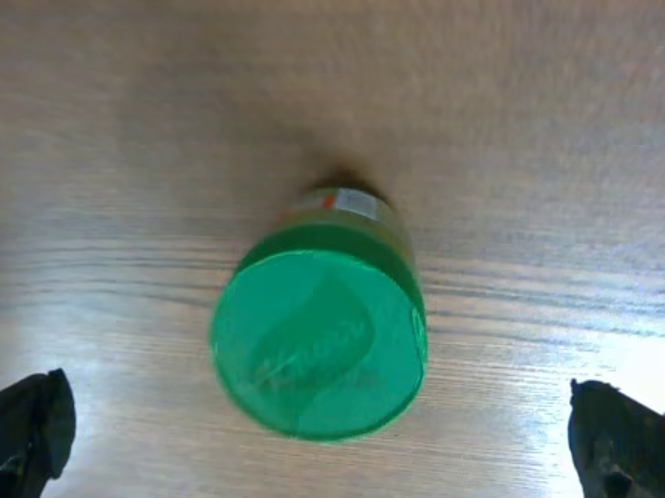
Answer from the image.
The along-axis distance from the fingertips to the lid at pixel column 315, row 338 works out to 4.8 centimeters.
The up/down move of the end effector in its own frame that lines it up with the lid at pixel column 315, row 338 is 2.0 centimeters down.
